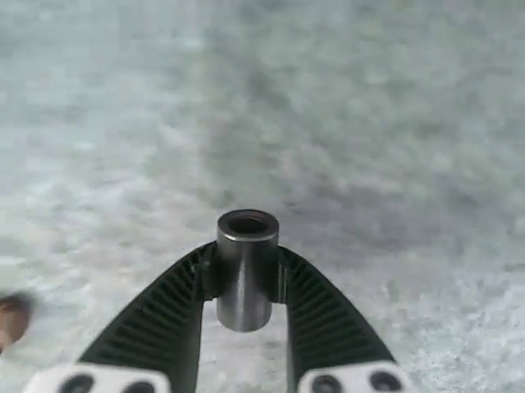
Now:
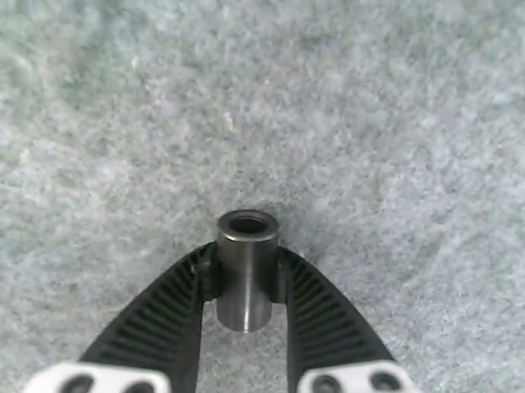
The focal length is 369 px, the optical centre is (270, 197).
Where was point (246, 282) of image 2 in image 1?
moved
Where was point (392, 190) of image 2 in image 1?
[474, 243]
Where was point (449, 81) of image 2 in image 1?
out of view
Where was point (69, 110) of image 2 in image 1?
[200, 170]
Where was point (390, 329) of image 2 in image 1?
[449, 347]
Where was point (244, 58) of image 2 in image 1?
[363, 135]
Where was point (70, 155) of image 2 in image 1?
[196, 205]
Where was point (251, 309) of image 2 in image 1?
moved
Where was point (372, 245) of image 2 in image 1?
[447, 284]
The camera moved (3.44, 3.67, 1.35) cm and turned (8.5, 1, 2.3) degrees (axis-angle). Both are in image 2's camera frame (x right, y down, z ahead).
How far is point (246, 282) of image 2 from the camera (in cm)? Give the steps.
Same point in image 1: it moved, so can't triangulate
Depth by eye ≈ 11.1 cm
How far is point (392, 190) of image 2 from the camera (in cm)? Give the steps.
Same point in image 1: (474, 243)
Lens distortion: small
Without the rotation = (474, 243) rotated by (-8.5, -1, -2.3) degrees = (474, 291)
Disparity in y = 291 − 190 = 101 px
Pixels from centre = 291 − 197 = 94 px
Depth = (focal length × move down − pixels from centre × move ahead) / disparity = (369 × 3.67 − 94 × 1.35) / 101 = (1354.23 − 126.9) / 101 = 1227.33 / 101 = 12.2 cm
